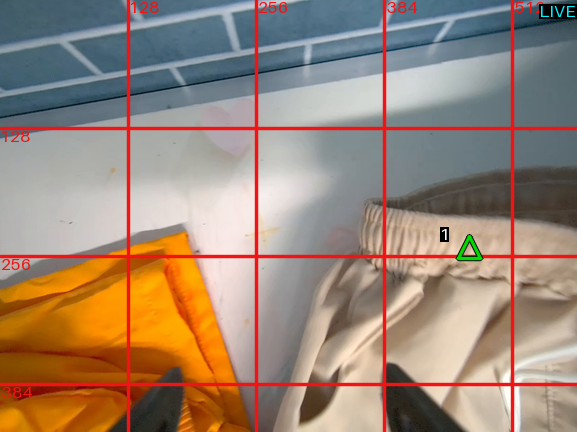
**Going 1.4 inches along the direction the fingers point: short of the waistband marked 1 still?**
Yep

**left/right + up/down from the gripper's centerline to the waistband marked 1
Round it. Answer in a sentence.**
The planar move that aligns the end effector with the waistband marked 1 is 4 inches right and 1 inch up.

